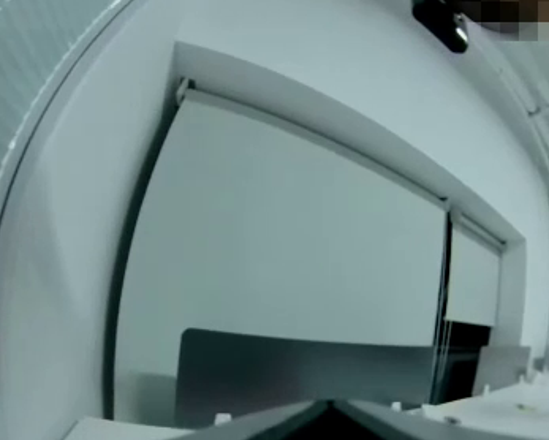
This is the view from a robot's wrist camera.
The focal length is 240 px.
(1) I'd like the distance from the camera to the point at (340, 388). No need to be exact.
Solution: 50 centimetres from the camera.
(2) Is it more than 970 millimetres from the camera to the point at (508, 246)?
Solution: yes
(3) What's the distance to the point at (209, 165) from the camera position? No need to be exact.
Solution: About 76 centimetres.
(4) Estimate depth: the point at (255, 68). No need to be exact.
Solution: It's roughly 79 centimetres from the lens.
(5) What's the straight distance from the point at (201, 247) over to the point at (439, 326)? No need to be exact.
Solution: Around 119 centimetres.
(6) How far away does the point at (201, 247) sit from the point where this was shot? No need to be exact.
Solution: Close to 69 centimetres.
